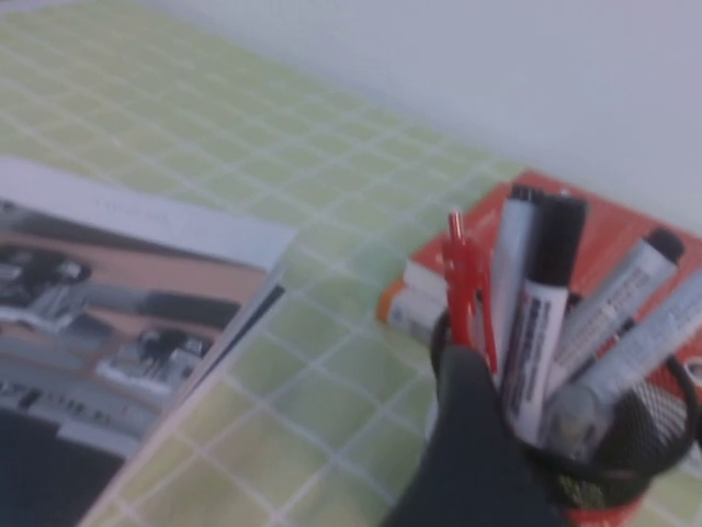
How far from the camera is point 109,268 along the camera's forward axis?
0.374 meters

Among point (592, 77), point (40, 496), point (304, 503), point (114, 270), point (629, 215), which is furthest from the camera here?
point (592, 77)

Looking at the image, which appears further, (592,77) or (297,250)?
(592,77)

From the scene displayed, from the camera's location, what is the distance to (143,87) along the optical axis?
662 mm

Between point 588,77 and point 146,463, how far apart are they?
1.489 feet

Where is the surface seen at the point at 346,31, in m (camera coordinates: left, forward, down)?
(-0.004, 0.697, -0.251)

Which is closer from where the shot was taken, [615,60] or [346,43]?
[615,60]

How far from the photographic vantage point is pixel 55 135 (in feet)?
1.835

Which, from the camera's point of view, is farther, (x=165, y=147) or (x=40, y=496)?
(x=165, y=147)

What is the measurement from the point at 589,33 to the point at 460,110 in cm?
14.2

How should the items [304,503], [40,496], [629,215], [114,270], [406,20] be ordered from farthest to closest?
1. [406,20]
2. [629,215]
3. [114,270]
4. [304,503]
5. [40,496]

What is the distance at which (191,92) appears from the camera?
0.664 metres

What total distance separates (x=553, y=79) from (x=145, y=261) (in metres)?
0.383

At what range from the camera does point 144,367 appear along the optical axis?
1.028ft

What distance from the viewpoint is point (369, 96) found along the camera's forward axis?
2.332 ft

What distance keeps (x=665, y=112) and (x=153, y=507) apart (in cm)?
46.3

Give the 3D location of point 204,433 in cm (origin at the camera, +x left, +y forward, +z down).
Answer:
(6.7, 32.3, 7.9)

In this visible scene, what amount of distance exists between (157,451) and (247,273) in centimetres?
11.3

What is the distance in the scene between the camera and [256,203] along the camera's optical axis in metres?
0.505

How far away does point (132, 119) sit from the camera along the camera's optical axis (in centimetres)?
60.0

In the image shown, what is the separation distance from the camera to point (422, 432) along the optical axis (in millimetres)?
338

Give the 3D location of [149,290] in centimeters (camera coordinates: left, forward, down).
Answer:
(10.4, 36.0, 1.0)

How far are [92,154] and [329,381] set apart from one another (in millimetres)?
307
